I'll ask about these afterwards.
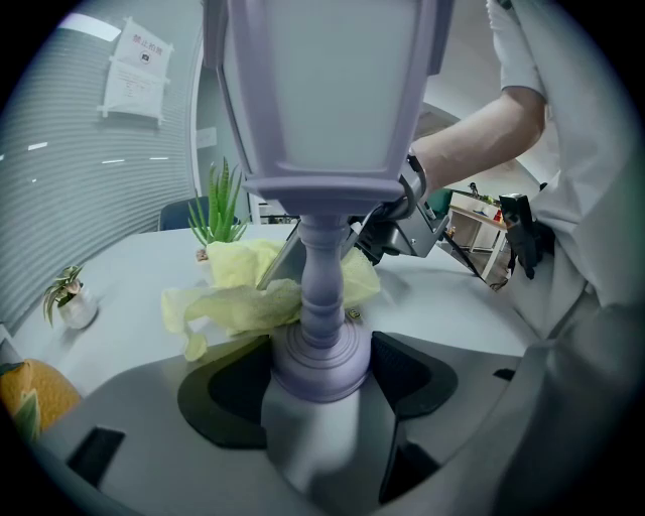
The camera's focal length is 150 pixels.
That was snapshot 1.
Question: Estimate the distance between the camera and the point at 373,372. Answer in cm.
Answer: about 9.6 cm

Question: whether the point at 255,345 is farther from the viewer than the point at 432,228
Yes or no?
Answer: no

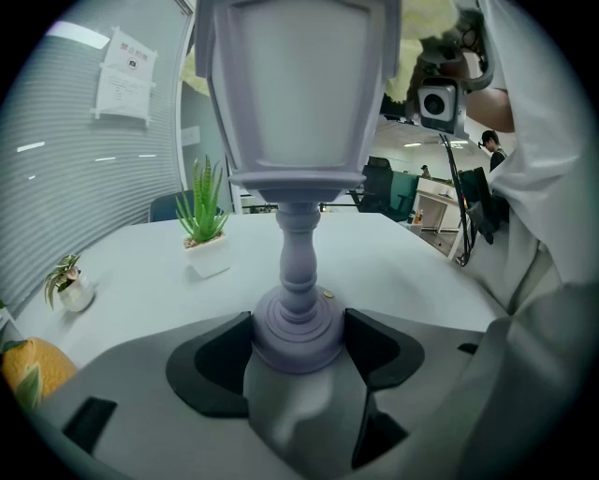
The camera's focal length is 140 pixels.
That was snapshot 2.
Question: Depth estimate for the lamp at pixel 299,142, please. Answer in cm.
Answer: about 4.0 cm

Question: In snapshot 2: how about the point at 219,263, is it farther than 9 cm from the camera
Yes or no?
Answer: yes

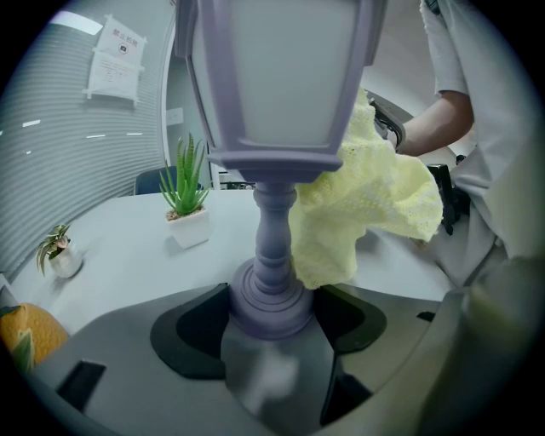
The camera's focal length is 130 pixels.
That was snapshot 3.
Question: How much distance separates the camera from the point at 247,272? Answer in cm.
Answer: about 10.1 cm

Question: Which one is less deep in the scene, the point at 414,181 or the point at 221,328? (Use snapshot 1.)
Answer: the point at 414,181

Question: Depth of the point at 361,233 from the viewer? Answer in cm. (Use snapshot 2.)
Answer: about 27.5 cm

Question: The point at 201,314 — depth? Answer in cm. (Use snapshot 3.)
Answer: about 4.8 cm

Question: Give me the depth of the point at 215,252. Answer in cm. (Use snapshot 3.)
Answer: about 15.2 cm

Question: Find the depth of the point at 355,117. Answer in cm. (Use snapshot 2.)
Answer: about 4.3 cm

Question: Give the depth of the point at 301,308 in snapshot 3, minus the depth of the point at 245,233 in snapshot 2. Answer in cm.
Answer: -19.2 cm

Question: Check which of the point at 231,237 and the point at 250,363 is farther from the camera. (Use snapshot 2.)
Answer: the point at 231,237

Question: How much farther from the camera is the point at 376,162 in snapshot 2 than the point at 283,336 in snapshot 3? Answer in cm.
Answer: 169.5 cm

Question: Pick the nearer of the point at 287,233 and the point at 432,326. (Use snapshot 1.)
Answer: the point at 432,326

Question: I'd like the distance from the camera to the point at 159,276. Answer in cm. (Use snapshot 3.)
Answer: about 10.8 cm

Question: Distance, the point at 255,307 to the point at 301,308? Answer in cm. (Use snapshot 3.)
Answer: about 3.3 cm

